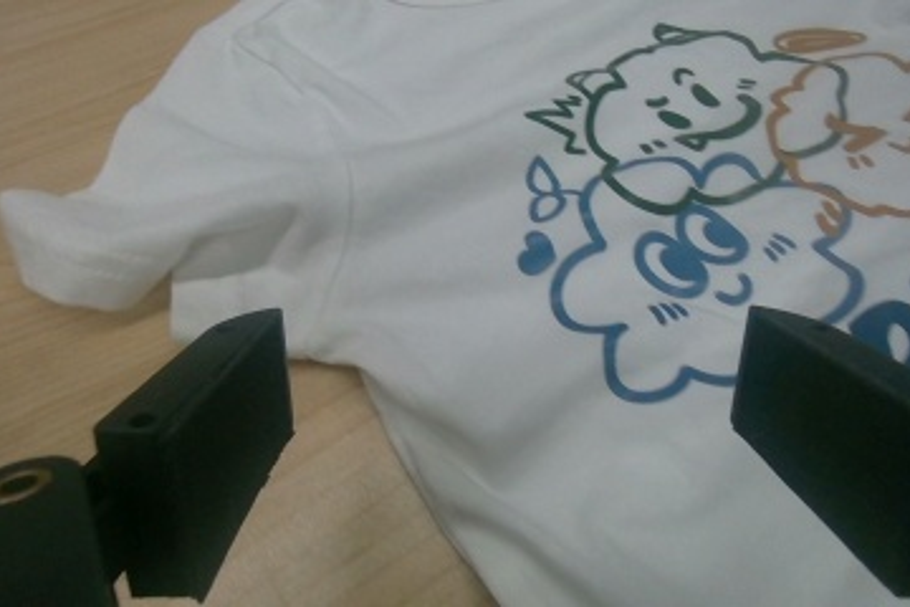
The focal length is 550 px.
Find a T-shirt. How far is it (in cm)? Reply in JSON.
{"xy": [514, 183], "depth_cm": 20.1}
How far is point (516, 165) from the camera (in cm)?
20.5
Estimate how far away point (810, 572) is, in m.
0.142
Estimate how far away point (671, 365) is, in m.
0.166
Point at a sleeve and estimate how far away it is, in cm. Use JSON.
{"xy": [213, 203], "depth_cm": 19.0}
